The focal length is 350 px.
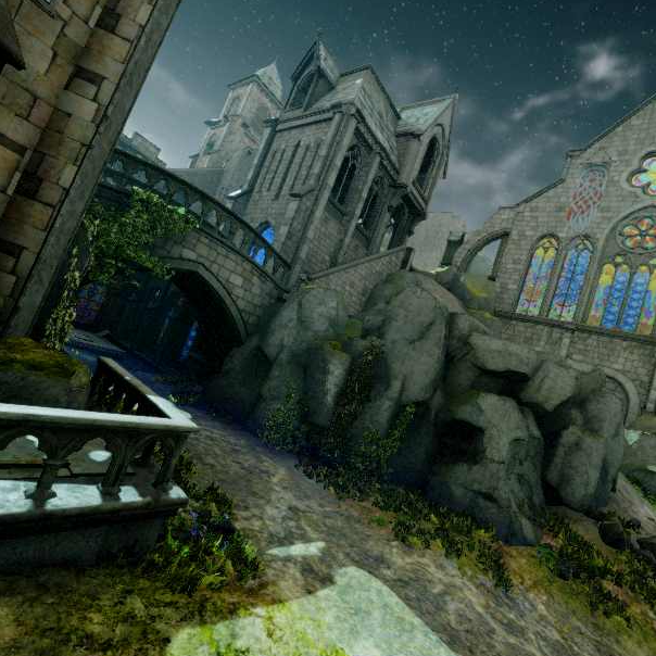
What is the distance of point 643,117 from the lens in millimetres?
25628

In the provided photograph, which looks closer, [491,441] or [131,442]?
[131,442]

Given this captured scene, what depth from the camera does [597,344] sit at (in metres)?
23.2

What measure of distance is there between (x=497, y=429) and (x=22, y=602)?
12.6 metres

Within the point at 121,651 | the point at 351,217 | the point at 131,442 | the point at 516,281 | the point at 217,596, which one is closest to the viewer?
the point at 121,651

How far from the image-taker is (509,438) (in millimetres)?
12285

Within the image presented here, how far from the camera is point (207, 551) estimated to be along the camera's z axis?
556cm

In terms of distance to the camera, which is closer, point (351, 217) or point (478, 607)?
point (478, 607)

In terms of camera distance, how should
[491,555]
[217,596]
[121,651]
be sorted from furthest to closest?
[491,555], [217,596], [121,651]

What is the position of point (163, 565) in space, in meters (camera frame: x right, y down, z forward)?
(-2.18, 3.14, 4.63)

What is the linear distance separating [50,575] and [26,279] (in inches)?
200

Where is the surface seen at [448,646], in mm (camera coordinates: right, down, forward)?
(2014, 5347, 5892)

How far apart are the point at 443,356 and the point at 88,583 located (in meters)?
12.9

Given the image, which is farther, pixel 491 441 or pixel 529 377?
pixel 529 377

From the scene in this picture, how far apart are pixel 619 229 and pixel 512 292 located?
7.93 m

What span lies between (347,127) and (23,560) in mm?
22623

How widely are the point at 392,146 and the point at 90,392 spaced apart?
26.2m

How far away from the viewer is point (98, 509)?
3998mm

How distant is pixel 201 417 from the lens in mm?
13841

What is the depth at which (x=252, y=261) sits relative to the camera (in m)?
14.5

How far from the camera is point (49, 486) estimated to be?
3820 millimetres

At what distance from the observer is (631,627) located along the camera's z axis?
8862 millimetres

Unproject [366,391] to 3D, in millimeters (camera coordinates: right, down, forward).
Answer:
(1592, 2615, 14411)
